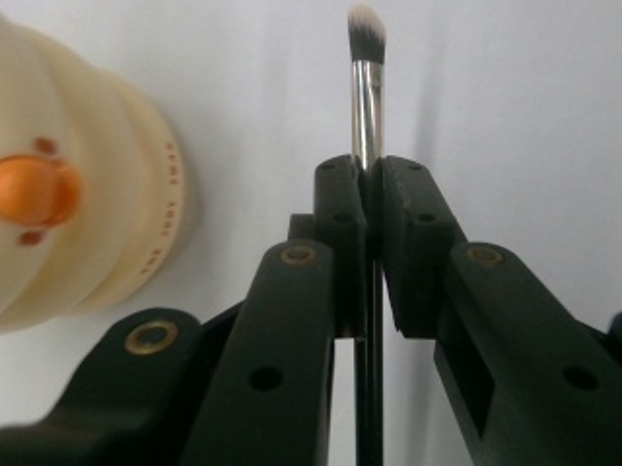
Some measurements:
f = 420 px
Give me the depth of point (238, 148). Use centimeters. Approximately 18.8 cm
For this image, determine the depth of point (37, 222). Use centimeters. Approximately 10.7 cm
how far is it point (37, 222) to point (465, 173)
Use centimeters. Approximately 14.4 cm
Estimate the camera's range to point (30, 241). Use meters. Approximately 0.108 m
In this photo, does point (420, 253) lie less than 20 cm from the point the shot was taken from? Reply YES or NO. YES
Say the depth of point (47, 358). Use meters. Approximately 0.203 m
